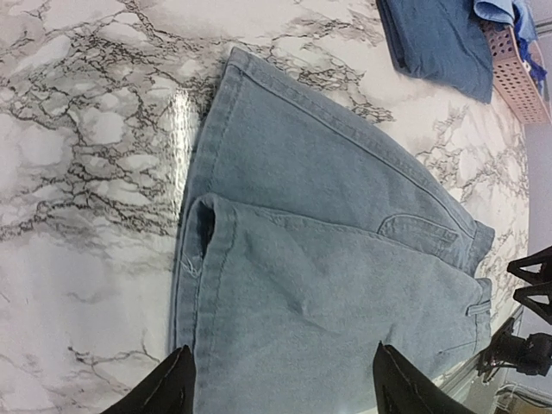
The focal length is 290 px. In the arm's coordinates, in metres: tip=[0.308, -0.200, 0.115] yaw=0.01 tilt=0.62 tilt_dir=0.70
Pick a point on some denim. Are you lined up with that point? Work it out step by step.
Denim: pixel (323, 249)
Going straight down, the gripper lands at: (209, 289)
Error right in the image ≈ 0.083 m
Error up in the image ≈ 0.020 m
Image right, in the arm's axes = (cos(yaw), sin(yaw)) = (cos(0.01), sin(0.01)) = (1.000, 0.010)
Image up, in the arm's axes = (-sin(yaw), cos(yaw)) = (-0.010, 1.000)
Move = error right × image right + error up × image up = 0.083 × (1.000, 0.010) + 0.020 × (-0.010, 1.000) = (0.083, 0.021) m
Goal = tip + move = (0.308, -0.200) + (0.083, 0.021) = (0.391, -0.179) m
Length of the move = √(0.083² + 0.021²) = 0.086 m
Lined up (within 0.02 m)? 0.086 ≥ 0.02, so no
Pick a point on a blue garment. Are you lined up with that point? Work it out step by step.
Blue garment: pixel (437, 45)
Going straight down, the gripper lands at: (209, 289)
Error right in the image ≈ 0.265 m
Error up in the image ≈ 0.244 m
Image right, in the arm's axes = (cos(yaw), sin(yaw)) = (cos(0.01), sin(0.01)) = (1.000, 0.010)
Image up, in the arm's axes = (-sin(yaw), cos(yaw)) = (-0.010, 1.000)
Move = error right × image right + error up × image up = 0.265 × (1.000, 0.010) + 0.244 × (-0.010, 1.000) = (0.263, 0.247) m
Goal = tip + move = (0.308, -0.200) + (0.263, 0.247) = (0.571, 0.047) m
Length of the move = √(0.263² + 0.247²) = 0.361 m
Lined up (within 0.02 m)? 0.361 ≥ 0.02, so no
